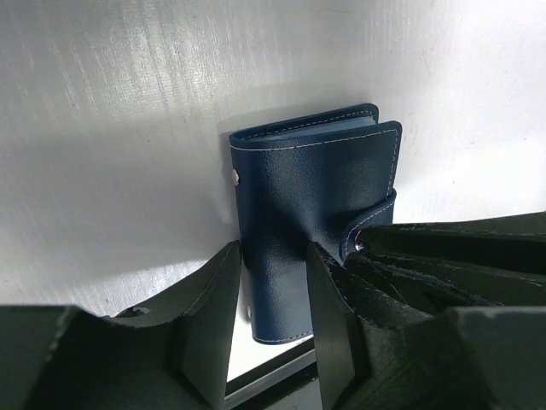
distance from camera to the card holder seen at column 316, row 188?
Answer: Depth: 13.8cm.
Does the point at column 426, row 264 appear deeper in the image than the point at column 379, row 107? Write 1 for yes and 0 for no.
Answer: 0
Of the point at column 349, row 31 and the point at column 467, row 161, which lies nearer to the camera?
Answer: Pretty sure it's the point at column 349, row 31.
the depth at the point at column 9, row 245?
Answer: Its depth is about 10.7cm.
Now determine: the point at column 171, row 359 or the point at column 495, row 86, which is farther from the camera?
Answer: I think the point at column 495, row 86.
